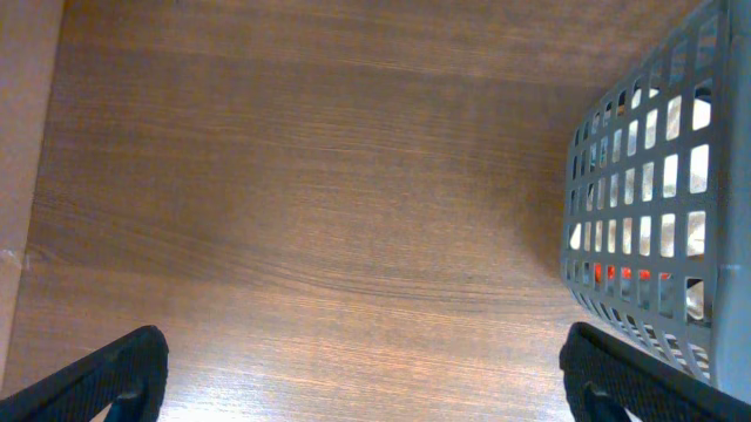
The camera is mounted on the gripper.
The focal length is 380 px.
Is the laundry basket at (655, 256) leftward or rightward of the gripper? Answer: right
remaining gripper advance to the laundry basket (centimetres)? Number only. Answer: 11.4
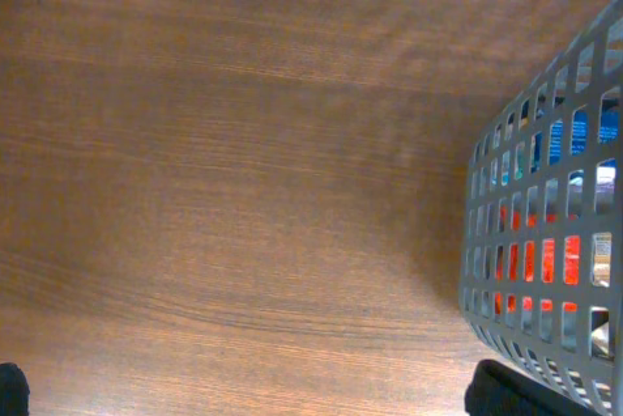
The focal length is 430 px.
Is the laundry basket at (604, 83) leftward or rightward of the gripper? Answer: right
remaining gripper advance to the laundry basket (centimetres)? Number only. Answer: 13.4
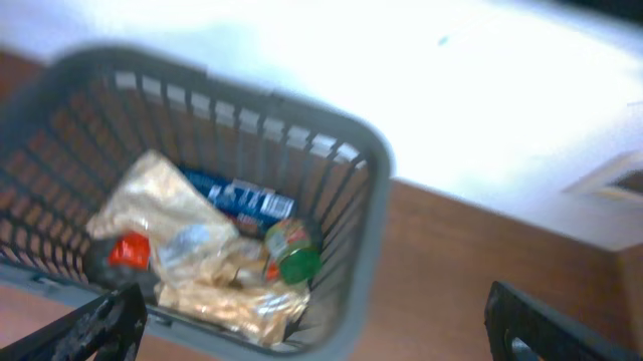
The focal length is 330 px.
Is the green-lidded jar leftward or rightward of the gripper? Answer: left
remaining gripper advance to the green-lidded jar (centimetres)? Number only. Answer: 33.2
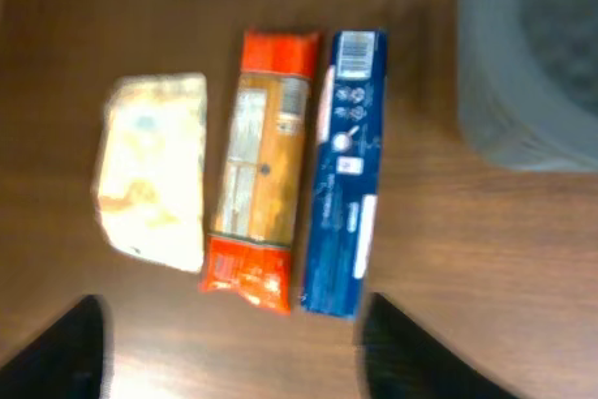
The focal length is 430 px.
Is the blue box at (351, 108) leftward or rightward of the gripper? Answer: right
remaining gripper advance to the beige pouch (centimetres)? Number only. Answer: 39.7
